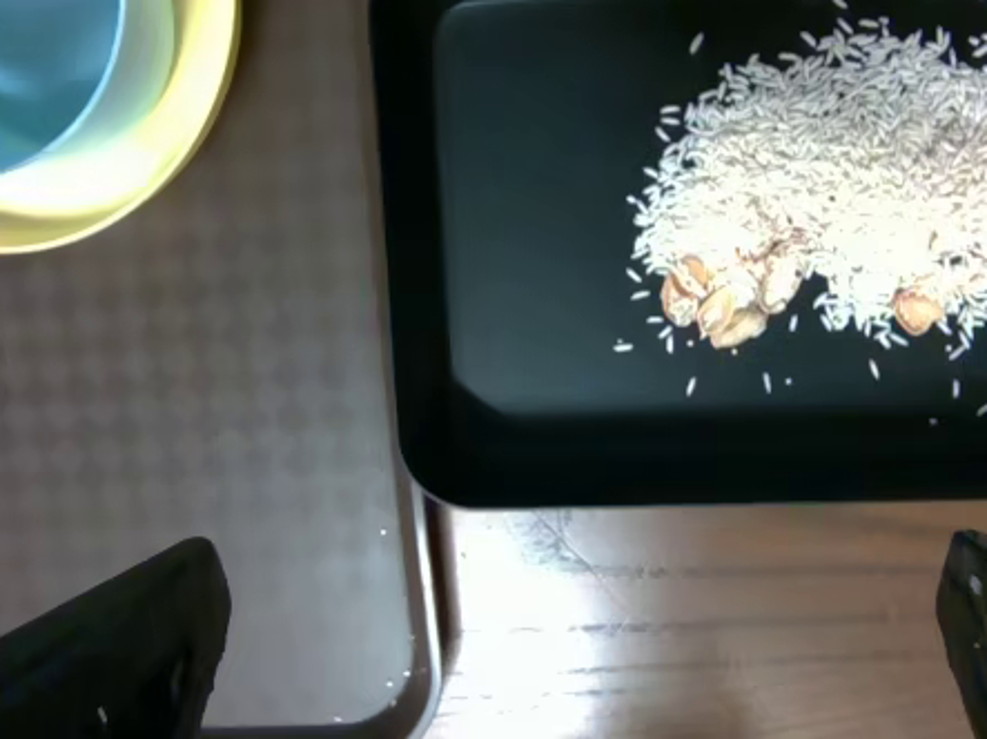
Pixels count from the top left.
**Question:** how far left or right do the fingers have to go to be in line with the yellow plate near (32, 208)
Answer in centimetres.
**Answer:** 20.8 left

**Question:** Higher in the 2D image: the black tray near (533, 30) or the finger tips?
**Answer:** The black tray near (533, 30).

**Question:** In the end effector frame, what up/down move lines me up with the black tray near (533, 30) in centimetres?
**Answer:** 6.3 up

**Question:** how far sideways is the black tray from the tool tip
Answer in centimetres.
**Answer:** 1.4 left

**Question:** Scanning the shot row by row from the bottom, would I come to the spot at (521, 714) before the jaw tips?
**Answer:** Yes.

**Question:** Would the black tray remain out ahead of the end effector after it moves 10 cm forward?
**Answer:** Yes.

